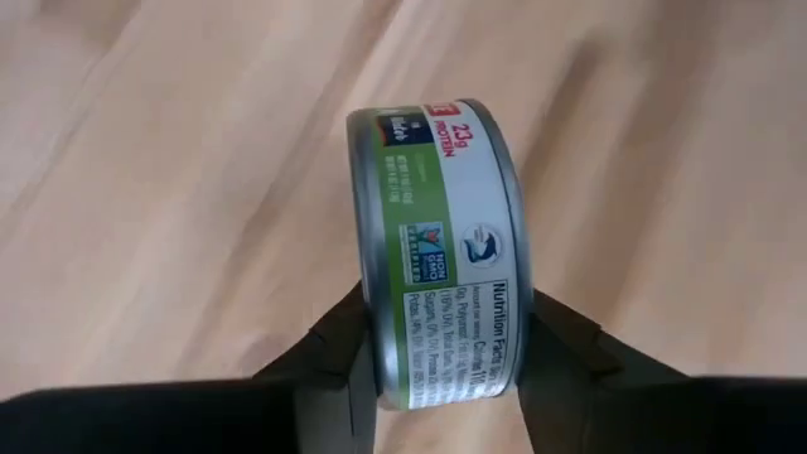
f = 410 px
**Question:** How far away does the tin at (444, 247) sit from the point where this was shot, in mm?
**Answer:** Its depth is about 81 mm.

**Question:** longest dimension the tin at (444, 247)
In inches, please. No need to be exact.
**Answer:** Looks like 3 in.

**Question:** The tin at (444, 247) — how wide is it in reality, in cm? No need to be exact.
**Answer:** I'd estimate 3 cm.

